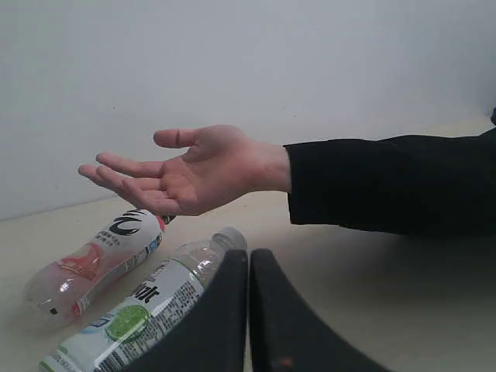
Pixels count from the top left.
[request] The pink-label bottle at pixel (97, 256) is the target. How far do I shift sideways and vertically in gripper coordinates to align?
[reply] 17.4 cm to the left / 17.8 cm down.
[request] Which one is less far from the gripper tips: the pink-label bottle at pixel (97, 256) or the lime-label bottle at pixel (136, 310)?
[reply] The lime-label bottle.
